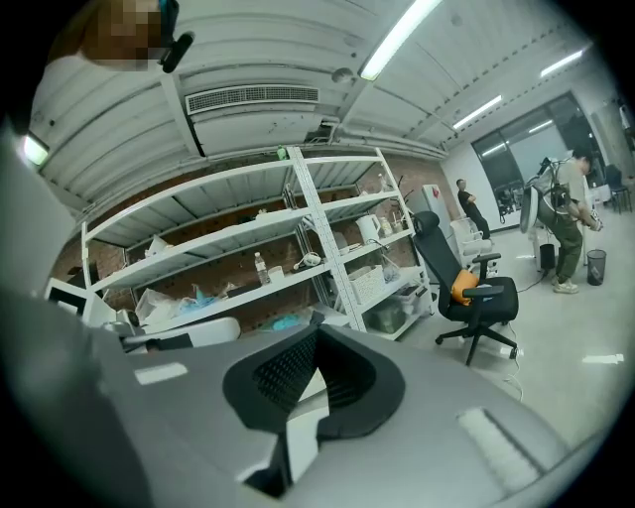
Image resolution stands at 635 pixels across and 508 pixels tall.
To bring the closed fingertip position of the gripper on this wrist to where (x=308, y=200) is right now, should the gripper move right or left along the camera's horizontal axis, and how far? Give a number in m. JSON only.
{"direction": "left", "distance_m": 0.074}

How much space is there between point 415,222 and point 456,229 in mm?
1622

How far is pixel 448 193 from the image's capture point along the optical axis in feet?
10.03

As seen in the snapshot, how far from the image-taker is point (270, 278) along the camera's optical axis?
881mm

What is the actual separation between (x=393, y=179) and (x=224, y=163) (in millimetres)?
1863

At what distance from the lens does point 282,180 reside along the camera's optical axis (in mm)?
1231

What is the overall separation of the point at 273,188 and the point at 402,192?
7.090 feet

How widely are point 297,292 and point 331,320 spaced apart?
609mm

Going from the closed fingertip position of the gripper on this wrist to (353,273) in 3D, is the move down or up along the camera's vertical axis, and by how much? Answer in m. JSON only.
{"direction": "down", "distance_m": 0.139}

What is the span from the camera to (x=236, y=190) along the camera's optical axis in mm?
1103

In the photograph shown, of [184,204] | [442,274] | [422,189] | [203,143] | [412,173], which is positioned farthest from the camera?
[412,173]

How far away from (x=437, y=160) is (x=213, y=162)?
16.155 ft

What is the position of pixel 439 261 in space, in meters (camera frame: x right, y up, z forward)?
(0.793, -0.062, 0.847)

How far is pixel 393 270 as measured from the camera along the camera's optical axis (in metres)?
1.31

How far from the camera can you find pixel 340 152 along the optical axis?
6.415 ft

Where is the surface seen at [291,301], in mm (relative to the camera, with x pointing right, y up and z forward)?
(-292, -502, 1484)

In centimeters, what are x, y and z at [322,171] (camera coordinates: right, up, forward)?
(3.0, 75.9, 130.7)

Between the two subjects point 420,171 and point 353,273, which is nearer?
point 353,273

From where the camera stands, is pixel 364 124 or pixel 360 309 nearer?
pixel 360 309

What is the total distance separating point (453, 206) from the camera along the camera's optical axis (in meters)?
3.06

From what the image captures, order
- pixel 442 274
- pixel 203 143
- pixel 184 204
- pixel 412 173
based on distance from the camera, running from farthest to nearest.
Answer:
1. pixel 412 173
2. pixel 203 143
3. pixel 184 204
4. pixel 442 274

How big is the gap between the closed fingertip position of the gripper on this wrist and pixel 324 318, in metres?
1.04

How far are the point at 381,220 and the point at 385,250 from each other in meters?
0.78

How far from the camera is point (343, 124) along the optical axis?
1.55 meters

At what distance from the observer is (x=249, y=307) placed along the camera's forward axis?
1.33 metres

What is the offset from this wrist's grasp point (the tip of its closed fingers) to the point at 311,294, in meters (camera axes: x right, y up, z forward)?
(-0.085, -0.394, 1.455)

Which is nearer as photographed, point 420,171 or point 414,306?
point 414,306
